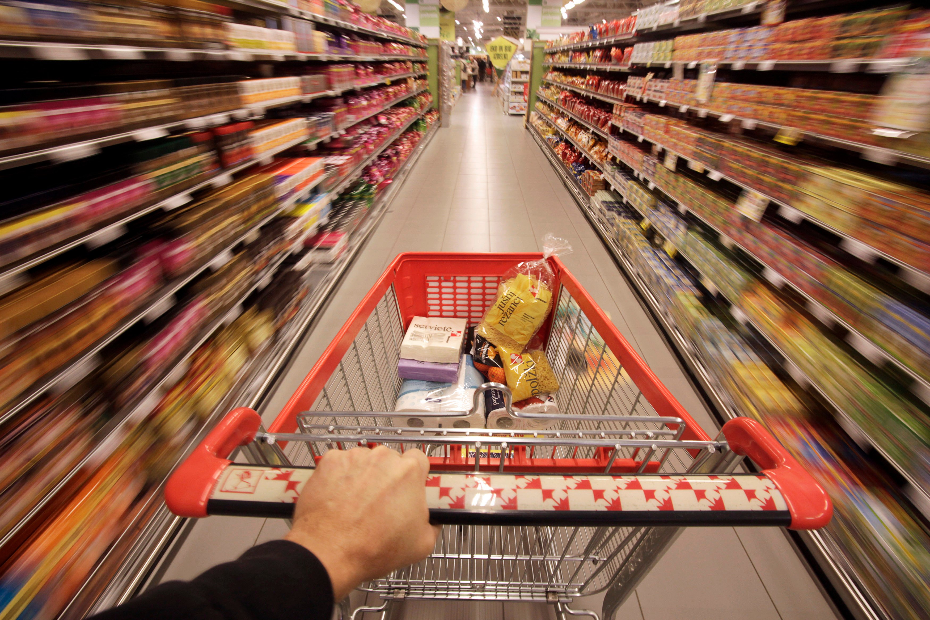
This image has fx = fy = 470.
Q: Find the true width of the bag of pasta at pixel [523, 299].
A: About 12.6 cm.
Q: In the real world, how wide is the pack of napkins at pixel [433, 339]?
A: About 14.3 cm.
